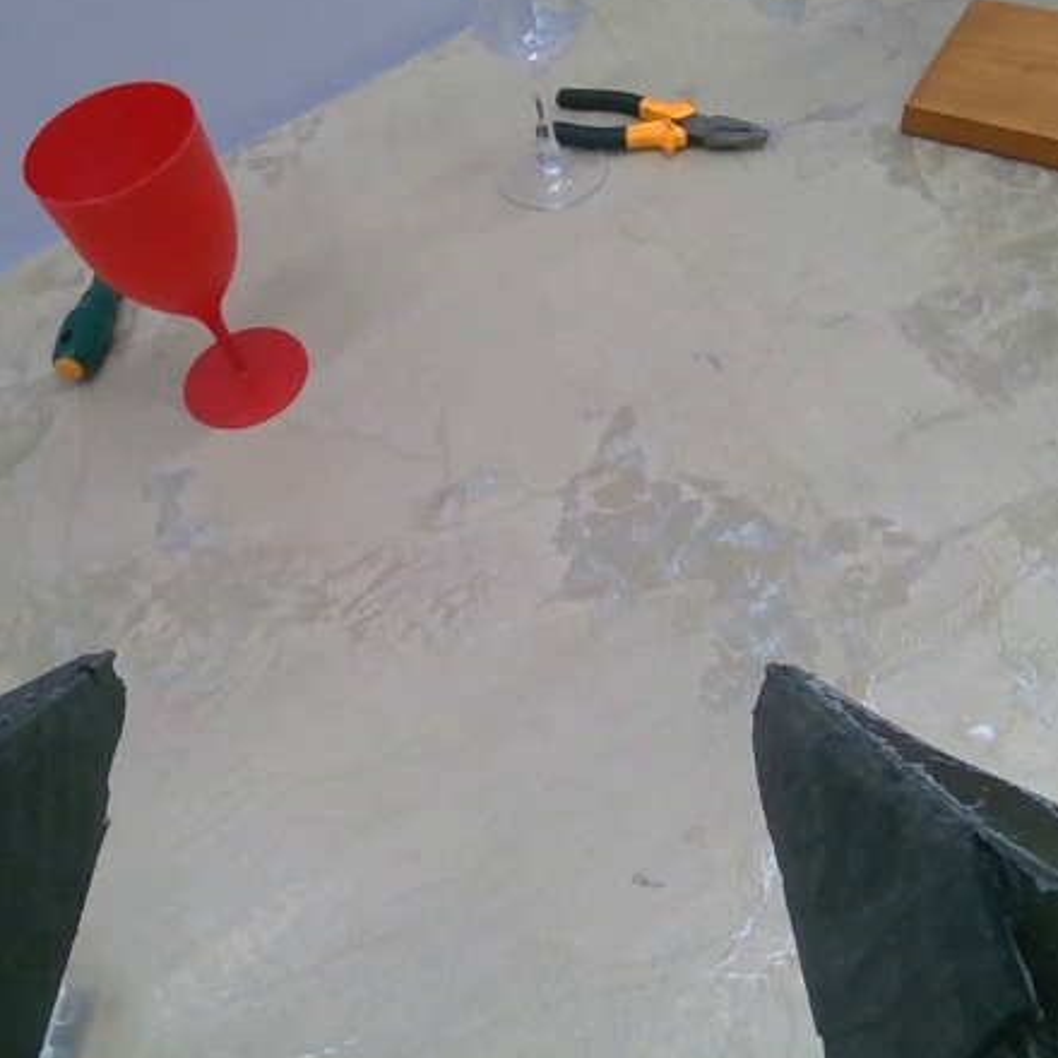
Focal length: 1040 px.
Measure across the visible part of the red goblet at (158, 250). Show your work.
Real span ≈ 18.1 cm
Edge pixels: (89, 98), (238, 426)
Span in the image = sqrt((238 - 89)^2 + (426 - 98)^2) = 360 px
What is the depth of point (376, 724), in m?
0.462
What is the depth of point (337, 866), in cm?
42.9
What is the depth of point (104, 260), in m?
0.471
